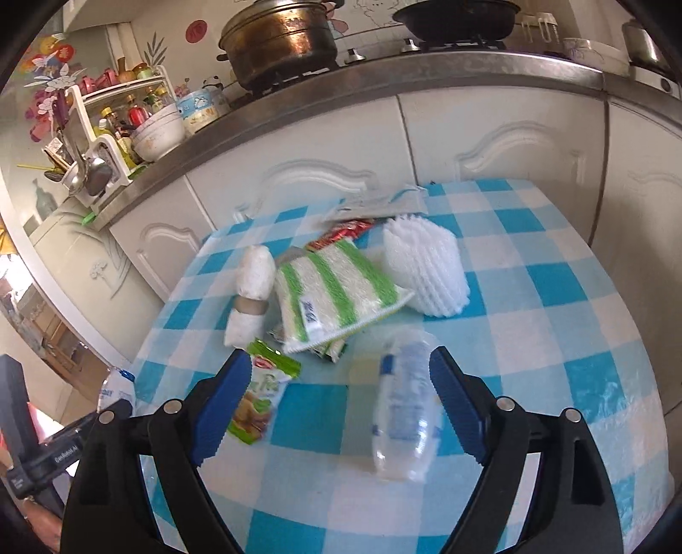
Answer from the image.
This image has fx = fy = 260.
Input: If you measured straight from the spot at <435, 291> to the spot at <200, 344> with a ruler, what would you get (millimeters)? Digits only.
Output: 255
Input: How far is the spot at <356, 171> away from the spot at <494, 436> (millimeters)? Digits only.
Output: 410
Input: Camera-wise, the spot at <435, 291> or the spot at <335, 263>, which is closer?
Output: spot at <435, 291>
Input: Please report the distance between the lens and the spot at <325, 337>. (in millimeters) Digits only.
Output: 168
